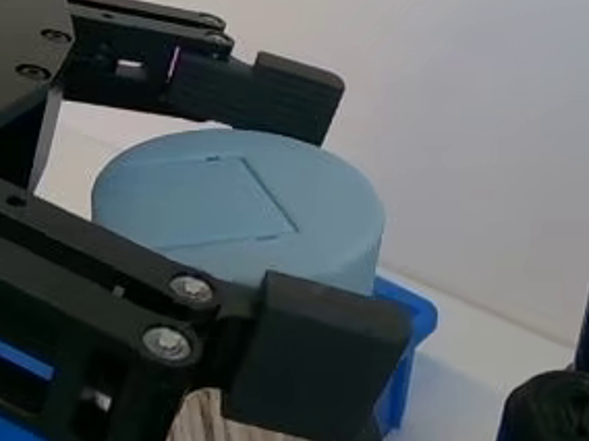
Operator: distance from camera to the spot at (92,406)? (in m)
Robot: Roughly 0.098 meters from the viewpoint.
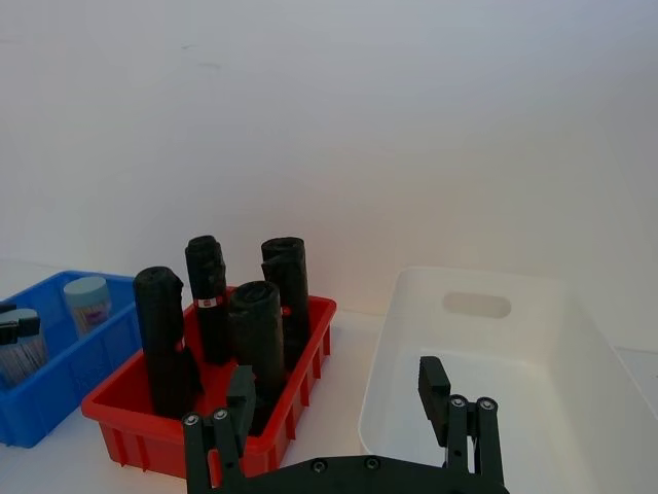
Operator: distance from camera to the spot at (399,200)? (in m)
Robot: Roughly 0.542 meters from the viewpoint.
